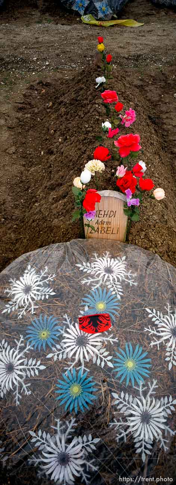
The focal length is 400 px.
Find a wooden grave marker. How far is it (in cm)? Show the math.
Pixel: (109, 217)
Opposite edges: (104, 238), (114, 191)
Size in pixels = √((114 − 104)² + (238 − 191)²) = 48 px
True size ≈ 21.0 cm
Depth = focal length × true size ÷ size in pixels = 400 × 21.0 ÷ 48 = 175.0 cm
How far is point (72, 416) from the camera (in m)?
1.26
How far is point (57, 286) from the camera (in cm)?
155.2
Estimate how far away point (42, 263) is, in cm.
164.6
